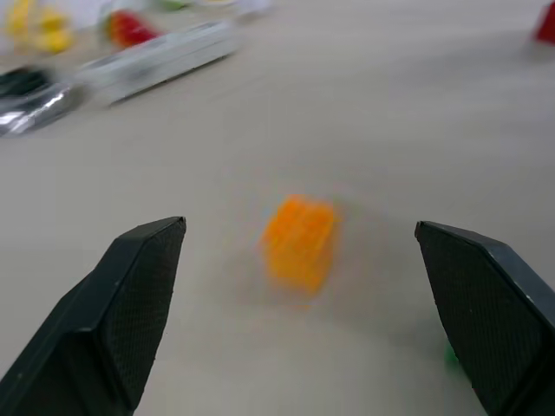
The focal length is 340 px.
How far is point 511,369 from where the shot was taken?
6.3 cm

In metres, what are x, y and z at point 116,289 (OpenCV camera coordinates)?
(-0.029, 0.014, 0.062)

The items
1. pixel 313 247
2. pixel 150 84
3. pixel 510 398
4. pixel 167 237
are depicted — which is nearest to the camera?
pixel 510 398

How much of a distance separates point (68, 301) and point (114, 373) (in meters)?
0.015

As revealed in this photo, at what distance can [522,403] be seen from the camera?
2.42 inches

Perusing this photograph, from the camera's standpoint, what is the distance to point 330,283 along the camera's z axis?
170mm

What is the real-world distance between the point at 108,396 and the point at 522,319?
7.7cm

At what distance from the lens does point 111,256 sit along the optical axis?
0.070 meters

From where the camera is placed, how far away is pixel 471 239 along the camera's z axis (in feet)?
0.254

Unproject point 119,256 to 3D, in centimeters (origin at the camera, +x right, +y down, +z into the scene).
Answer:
(-3.2, 1.0, 6.9)

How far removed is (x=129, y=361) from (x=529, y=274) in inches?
3.13

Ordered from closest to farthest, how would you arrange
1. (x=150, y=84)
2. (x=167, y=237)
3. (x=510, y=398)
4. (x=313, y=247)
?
(x=510, y=398) < (x=167, y=237) < (x=313, y=247) < (x=150, y=84)

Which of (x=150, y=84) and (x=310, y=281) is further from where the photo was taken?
(x=150, y=84)

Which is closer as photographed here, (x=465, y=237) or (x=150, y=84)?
(x=465, y=237)

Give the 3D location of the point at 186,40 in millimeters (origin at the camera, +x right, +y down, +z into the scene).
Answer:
(-107, -198, 397)

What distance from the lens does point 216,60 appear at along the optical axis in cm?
44.0

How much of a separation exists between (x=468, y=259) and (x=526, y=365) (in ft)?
0.075

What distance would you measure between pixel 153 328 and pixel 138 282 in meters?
0.014

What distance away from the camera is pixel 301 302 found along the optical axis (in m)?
0.163

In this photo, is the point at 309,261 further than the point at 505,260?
Yes

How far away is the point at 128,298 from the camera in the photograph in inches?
2.52

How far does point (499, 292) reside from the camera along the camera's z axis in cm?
6.6

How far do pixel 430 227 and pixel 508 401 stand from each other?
45 mm
